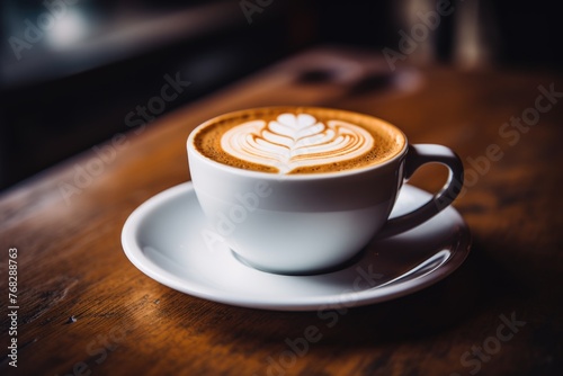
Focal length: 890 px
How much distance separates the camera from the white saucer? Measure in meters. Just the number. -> 0.388
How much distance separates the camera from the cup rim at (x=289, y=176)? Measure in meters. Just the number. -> 0.371
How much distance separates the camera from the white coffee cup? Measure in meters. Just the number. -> 0.375
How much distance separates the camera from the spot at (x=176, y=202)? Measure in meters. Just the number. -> 0.448
